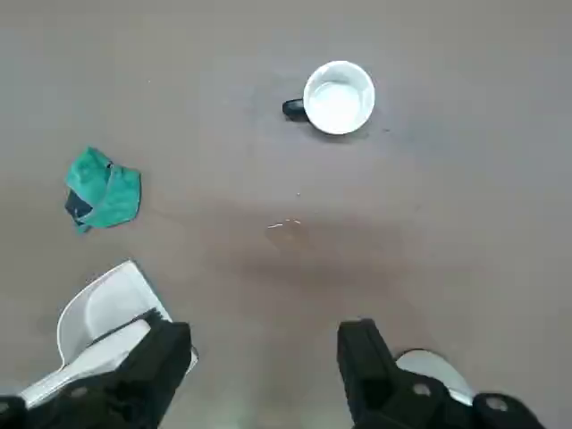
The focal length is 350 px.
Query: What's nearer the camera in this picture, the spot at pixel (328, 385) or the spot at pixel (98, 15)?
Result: the spot at pixel (98, 15)
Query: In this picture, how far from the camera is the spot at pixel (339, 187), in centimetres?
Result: 57.7 cm
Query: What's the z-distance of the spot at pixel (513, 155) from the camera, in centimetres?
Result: 55.7 cm
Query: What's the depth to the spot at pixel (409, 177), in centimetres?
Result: 57.0 cm
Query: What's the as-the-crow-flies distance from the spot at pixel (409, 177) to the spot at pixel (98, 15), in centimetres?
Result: 55.9 cm
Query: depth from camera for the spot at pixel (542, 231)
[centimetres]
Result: 57.9 cm
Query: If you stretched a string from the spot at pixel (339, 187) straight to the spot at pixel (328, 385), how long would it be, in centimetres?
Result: 37.3 cm
